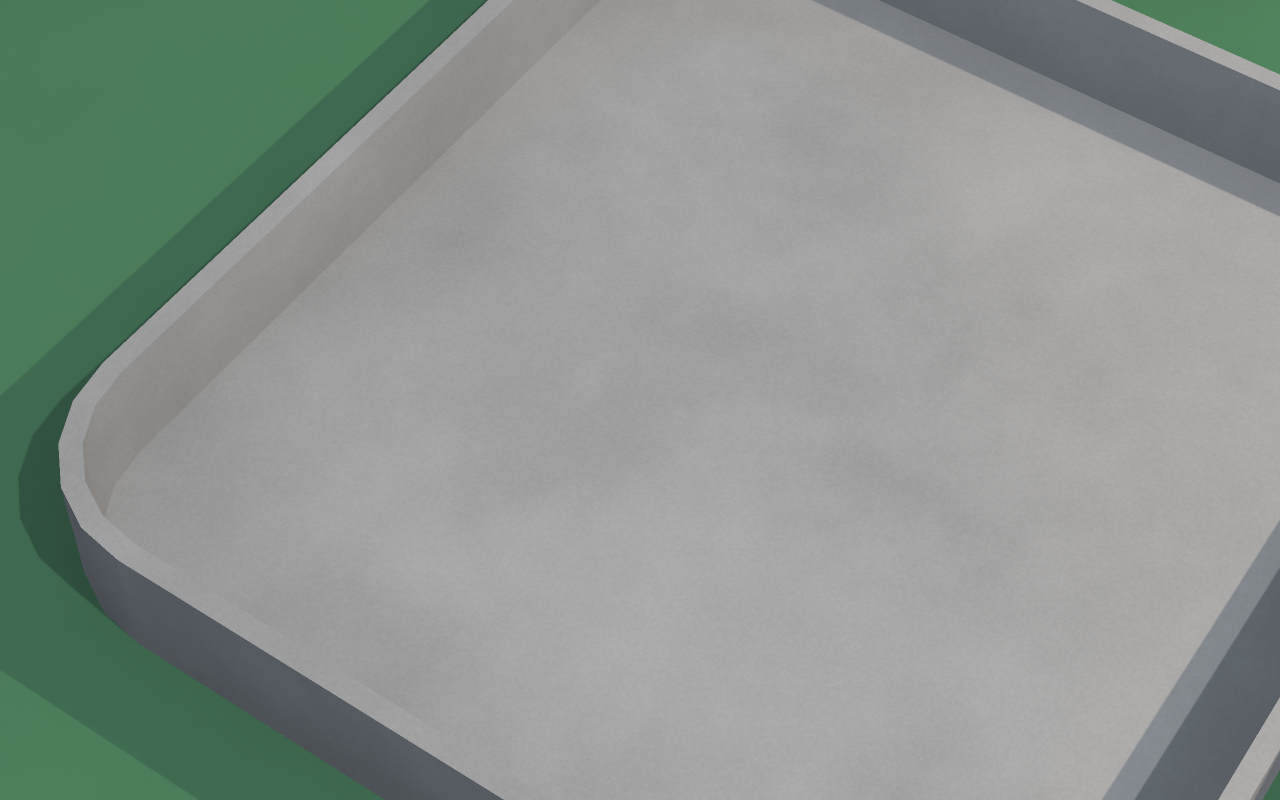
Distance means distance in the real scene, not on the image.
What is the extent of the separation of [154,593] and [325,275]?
10.6 cm

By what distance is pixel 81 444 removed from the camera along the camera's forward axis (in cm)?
49.0

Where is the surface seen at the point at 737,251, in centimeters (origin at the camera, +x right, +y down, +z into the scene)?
(2.2, -3.4, 56.1)

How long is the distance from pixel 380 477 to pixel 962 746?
134mm

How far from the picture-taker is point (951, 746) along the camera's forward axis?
1.579 feet

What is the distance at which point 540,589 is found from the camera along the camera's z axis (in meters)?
0.50

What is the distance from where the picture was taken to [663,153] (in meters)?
0.58

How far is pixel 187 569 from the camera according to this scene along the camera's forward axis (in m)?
0.50

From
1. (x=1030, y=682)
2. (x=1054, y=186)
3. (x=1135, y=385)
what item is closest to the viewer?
(x=1030, y=682)

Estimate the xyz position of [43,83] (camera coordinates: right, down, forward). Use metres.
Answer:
(-0.144, -0.076, 0.595)

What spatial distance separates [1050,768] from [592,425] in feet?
0.40

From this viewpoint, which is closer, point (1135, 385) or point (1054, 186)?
point (1135, 385)

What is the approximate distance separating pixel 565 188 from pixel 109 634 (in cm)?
15.1

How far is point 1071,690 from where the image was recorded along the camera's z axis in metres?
0.49

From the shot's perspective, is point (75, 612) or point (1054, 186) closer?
point (75, 612)

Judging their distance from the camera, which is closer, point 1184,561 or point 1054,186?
point 1184,561

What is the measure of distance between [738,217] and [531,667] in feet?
0.43

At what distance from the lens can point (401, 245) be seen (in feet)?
1.84

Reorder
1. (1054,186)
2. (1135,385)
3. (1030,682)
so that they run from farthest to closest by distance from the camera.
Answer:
(1054,186) → (1135,385) → (1030,682)

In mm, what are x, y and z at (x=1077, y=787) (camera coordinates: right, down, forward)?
(84, 75, 476)

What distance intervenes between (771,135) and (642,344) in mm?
72

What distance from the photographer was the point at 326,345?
0.54m

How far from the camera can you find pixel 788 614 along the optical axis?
50.0 centimetres
